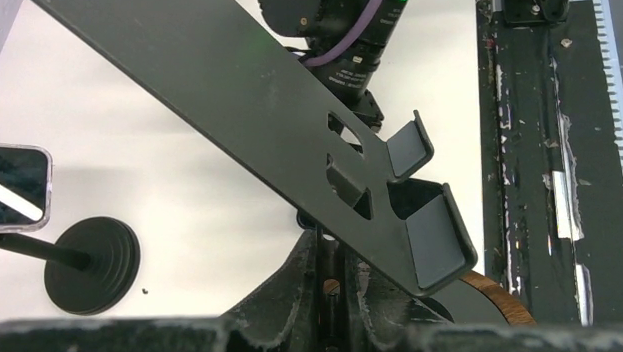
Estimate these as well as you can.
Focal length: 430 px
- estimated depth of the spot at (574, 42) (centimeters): 47
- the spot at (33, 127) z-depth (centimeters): 62
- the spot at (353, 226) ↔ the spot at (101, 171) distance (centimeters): 55
